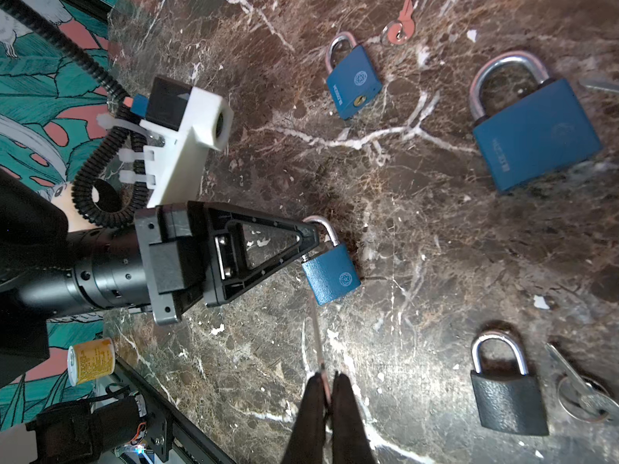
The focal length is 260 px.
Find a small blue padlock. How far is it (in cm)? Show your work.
Position in the image: (352, 81)
Edge pixels: (327, 83), (370, 62)
Size in pixels = √((370 - 327)² + (83 - 62)²) = 48 px
Actual size ≈ 3.7 cm
Depth = focal length × actual size / size in pixels = 260 × 3.7 / 48 = 20.0 cm
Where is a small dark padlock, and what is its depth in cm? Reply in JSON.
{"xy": [507, 393], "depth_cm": 14.4}
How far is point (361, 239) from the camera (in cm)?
21.0
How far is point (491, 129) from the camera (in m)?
0.14
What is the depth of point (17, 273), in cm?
14.2
